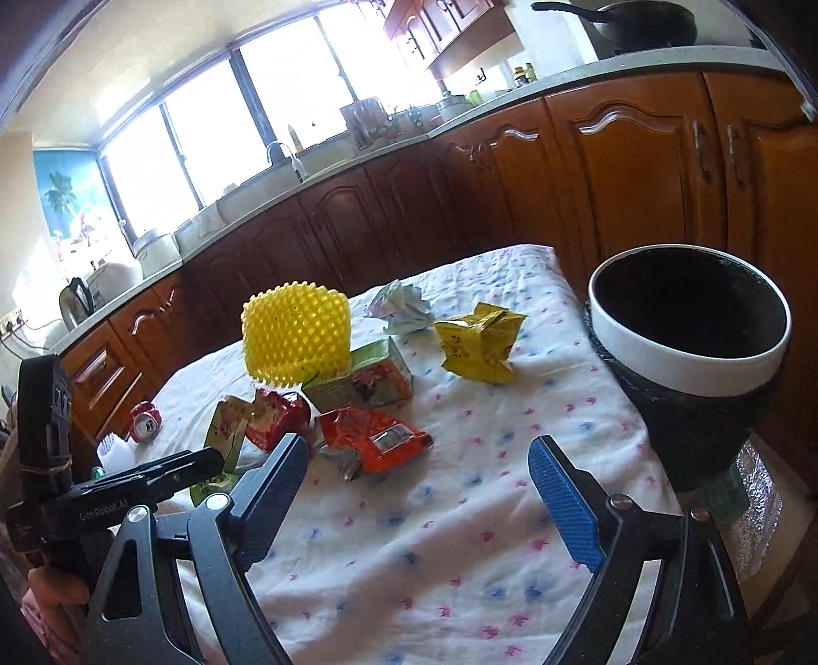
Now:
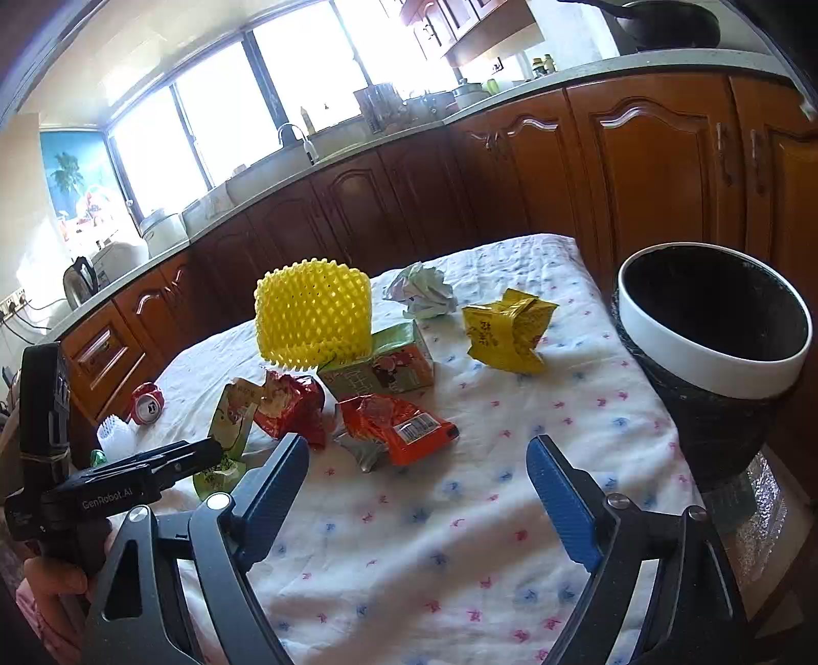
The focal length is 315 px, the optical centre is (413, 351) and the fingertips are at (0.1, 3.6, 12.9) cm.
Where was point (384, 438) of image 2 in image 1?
[359, 448]
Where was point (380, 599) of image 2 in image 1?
[357, 596]
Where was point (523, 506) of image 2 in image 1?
[489, 509]
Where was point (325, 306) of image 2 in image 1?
[306, 326]
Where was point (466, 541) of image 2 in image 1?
[436, 542]
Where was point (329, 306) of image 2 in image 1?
[309, 326]
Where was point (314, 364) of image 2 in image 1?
[299, 381]
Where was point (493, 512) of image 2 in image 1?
[461, 514]
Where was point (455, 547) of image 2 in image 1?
[426, 547]
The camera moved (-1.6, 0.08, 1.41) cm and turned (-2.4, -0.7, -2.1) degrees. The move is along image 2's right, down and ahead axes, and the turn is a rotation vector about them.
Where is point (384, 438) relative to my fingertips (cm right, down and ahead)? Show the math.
In image 1: (359, 448)
Lens distortion: small
With the camera's turn undone = (359, 448) rotated by (2.4, 0.7, 2.1) degrees = (360, 432)
Shift in x = 360 - 384 = -24 px
Pixels from centre = 360 - 413 = -53 px
Depth = (focal length · move right - pixels from centre · move ahead) / shift = (315 · (-1.6) - (-53) · 1.41) / (-24) = (-504 - (-74.73)) / (-24) = -429.27 / (-24) = 17.9 cm
Right of the camera ≈ -1.7 cm
Down from the camera ≈ 5.1 cm
From the fingertips = (right, down, depth) - fingertips = (-1.7, 5.1, 17.9) - (0.1, 3.6, 12.9) = (-1.8, 1.5, 5.0) cm
If I closed now, would that point be between the fingertips? no
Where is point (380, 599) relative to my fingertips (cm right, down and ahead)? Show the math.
In image 1: (357, 596)
Lens distortion: too large to triangulate
Depth ≈ 11.8 cm
Right of the camera ≈ -1.6 cm
Down from the camera ≈ 12.1 cm
From the fingertips = (right, down, depth) - fingertips = (-1.6, 12.1, 11.8) - (0.1, 3.6, 12.9) = (-1.7, 8.5, -1.1) cm
If I closed now, would that point be between the fingertips? no
